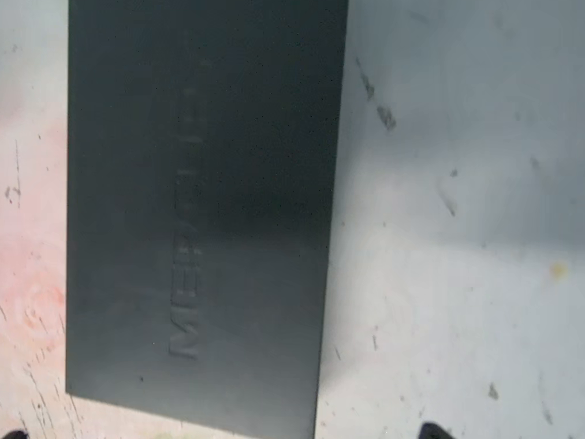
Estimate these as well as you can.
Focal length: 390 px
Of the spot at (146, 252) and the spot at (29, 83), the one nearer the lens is the spot at (146, 252).
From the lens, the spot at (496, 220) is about six inches away.
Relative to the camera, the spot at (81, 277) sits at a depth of six inches.
